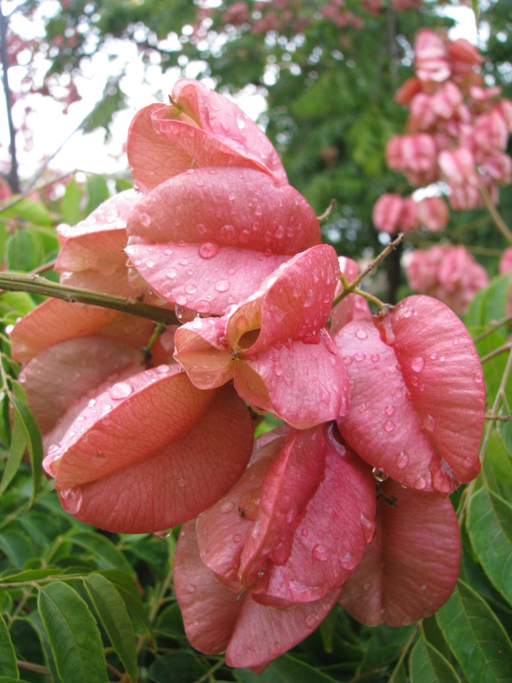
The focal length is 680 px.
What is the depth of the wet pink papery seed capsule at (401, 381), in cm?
15.2
